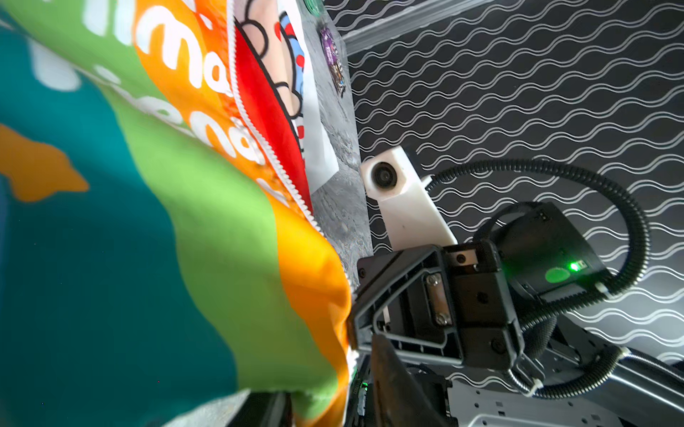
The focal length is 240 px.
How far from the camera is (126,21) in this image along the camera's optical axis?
0.098 metres

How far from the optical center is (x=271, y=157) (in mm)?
175

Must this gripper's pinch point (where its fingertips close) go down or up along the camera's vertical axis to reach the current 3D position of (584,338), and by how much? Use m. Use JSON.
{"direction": "down", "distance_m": 0.077}

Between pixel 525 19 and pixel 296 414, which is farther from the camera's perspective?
pixel 525 19

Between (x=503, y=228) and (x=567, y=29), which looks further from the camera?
(x=567, y=29)

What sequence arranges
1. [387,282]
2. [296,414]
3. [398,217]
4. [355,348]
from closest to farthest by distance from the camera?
[296,414] → [355,348] → [387,282] → [398,217]

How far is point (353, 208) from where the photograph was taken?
0.549 metres

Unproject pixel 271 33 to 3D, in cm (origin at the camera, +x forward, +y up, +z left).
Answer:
(17.4, 11.5, 4.7)

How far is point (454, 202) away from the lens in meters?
0.628

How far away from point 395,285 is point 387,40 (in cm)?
75.1

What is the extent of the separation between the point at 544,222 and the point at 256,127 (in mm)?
222

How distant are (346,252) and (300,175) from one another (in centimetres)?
29.8

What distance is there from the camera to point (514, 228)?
19.1cm

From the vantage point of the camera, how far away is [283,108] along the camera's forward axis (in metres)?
0.185

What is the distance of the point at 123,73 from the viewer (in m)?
0.099

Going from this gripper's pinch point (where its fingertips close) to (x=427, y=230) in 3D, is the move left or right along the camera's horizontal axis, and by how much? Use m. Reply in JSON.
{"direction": "right", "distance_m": 0.066}

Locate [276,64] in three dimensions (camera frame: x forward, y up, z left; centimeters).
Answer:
(18.0, 9.6, 4.5)

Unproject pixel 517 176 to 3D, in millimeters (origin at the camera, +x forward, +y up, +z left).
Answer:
(570, 55, -432)

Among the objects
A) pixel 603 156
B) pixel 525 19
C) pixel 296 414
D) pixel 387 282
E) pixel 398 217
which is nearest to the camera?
pixel 296 414

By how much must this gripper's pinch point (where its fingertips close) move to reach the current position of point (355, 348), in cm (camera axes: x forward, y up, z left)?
(1.7, -1.3, -0.9)

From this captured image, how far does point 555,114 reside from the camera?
1.782ft

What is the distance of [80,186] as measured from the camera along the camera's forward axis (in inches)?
2.66

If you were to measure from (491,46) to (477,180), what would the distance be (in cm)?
31.4

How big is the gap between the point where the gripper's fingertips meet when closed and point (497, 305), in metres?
0.107

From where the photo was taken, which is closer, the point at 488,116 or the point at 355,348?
the point at 355,348

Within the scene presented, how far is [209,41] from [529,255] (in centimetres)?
25.2

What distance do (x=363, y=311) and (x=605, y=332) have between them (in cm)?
70.4
